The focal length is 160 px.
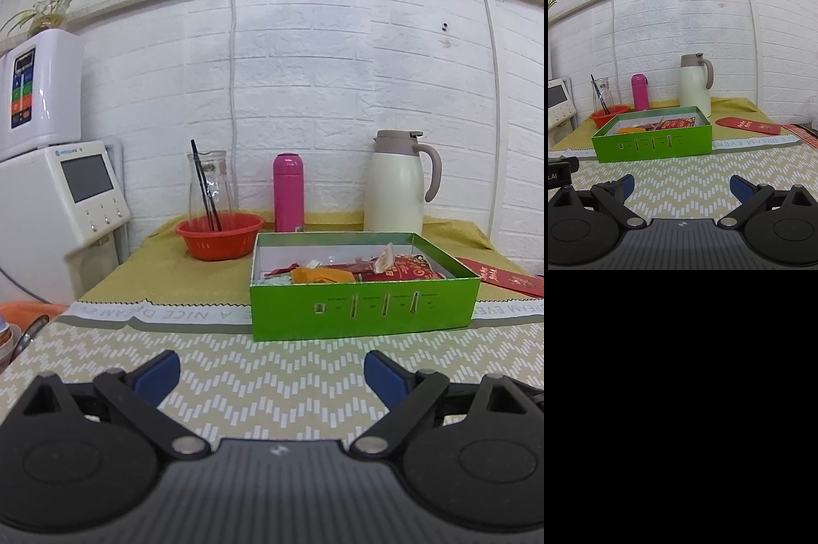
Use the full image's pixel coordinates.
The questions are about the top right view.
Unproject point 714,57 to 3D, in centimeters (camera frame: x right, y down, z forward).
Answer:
(14.4, -35.2, 65.4)

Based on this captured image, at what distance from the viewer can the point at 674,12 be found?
56.8 centimetres

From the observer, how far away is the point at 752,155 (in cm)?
33.7

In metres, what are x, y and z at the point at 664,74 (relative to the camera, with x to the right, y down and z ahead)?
(-0.084, -0.276, 0.685)

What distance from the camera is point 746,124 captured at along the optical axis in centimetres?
52.1

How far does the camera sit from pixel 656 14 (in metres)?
0.57

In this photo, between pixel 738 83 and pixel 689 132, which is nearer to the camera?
pixel 689 132

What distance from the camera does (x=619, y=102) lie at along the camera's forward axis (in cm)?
73.3

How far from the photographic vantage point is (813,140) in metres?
0.52

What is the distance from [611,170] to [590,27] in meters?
0.75

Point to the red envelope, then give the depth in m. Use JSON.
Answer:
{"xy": [748, 126], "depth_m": 0.505}

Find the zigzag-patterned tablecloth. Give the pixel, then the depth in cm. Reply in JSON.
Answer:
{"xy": [693, 175], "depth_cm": 29.7}

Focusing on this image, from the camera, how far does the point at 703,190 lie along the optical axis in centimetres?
25.5

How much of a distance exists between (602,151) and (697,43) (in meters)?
0.59

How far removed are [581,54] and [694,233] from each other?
903mm

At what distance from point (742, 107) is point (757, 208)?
0.70 metres

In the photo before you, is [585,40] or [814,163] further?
[585,40]

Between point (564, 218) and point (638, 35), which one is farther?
point (638, 35)

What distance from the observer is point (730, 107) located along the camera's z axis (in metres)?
0.71
